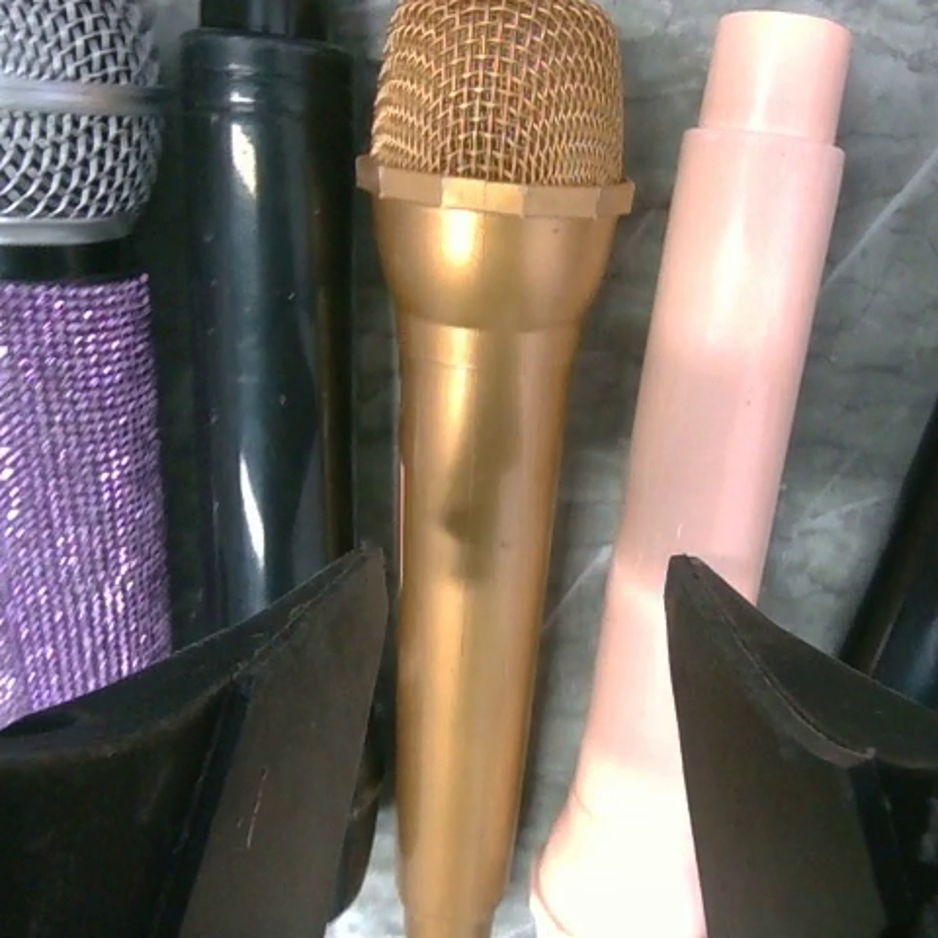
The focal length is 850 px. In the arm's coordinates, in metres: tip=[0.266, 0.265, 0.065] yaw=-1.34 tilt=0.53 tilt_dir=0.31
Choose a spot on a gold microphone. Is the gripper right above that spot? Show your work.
Gold microphone: pixel (489, 174)
Spot straight below the gripper: (533, 515)
Offset right in the image ≈ -0.005 m
Offset up in the image ≈ 0.066 m
Image right, in the arm's axes = (cos(yaw), sin(yaw)) = (cos(-1.34), sin(-1.34)) = (0.229, -0.973)
Image up, in the arm's axes = (-sin(yaw), cos(yaw)) = (0.973, 0.229)
Move = offset right × image right + offset up × image up = -0.005 × (0.229, -0.973) + 0.066 × (0.973, 0.229) = (0.063, 0.020) m
Goal = tip + move = (0.266, 0.265) + (0.063, 0.020) = (0.329, 0.285) m
Distance to move = √(0.063² + 0.020²) = 0.066 m
Lined up (within 0.02 m)? 0.066 ≥ 0.02, so no
